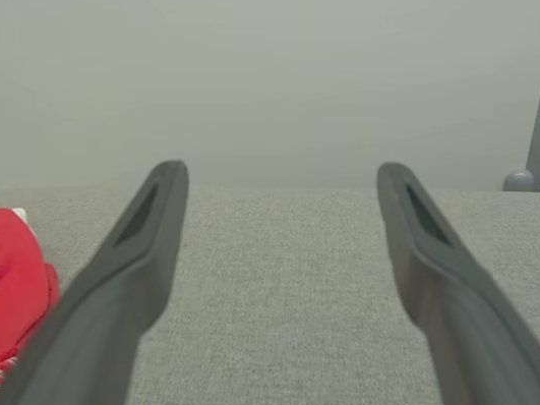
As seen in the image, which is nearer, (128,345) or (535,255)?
(128,345)

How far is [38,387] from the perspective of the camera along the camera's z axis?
0.065m

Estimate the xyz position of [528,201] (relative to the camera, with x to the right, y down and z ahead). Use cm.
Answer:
(20.7, 0.0, 38.7)

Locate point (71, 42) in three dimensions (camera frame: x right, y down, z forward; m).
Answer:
(-0.267, -0.216, 0.662)

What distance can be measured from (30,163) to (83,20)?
25.3 centimetres

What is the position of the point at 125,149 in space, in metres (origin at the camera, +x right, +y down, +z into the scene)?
(-0.211, -0.079, 0.738)

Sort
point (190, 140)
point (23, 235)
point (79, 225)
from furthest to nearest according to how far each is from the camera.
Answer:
point (190, 140) → point (79, 225) → point (23, 235)

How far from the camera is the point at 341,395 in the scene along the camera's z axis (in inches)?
9.37

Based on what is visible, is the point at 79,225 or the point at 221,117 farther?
the point at 221,117

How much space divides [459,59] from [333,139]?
0.197m

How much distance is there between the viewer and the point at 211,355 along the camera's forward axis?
0.865 feet

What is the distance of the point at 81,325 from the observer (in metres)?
0.073

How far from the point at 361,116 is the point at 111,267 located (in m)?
0.614

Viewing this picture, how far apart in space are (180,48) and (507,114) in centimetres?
44.4

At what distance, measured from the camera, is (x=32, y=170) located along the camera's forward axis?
2.562 feet

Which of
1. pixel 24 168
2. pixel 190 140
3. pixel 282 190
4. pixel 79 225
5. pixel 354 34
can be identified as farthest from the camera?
pixel 24 168

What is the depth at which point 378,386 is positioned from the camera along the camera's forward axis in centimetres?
24.0

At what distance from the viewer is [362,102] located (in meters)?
0.651

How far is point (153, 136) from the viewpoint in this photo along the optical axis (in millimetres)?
723

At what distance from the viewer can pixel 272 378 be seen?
0.816ft

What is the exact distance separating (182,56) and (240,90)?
0.088 meters

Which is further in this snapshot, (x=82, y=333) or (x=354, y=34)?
(x=354, y=34)

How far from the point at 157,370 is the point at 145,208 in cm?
18.7
